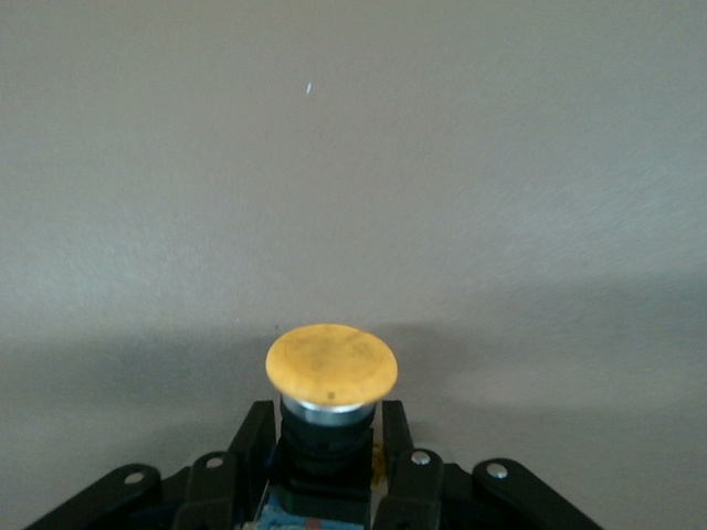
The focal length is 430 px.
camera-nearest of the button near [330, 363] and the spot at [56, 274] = The button near [330, 363]
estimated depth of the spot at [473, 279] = 0.18 m
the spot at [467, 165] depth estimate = 0.18 m
